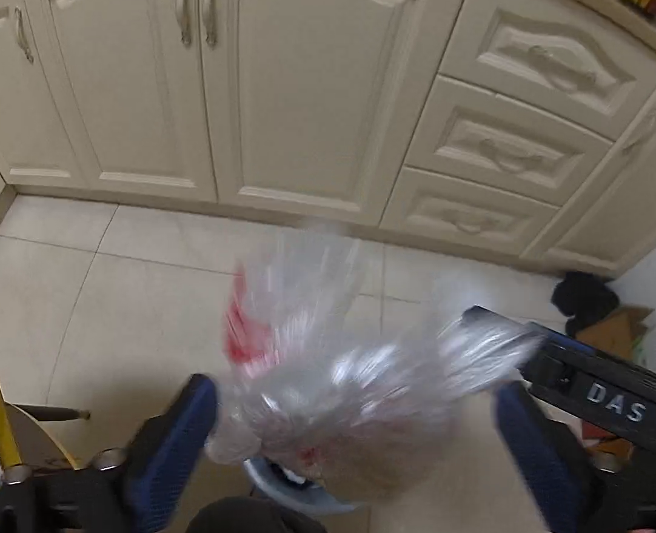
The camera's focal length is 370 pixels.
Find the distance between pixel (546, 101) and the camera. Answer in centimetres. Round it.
50cm
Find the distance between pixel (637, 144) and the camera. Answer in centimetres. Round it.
50cm
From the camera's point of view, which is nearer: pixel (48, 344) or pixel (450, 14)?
pixel (450, 14)
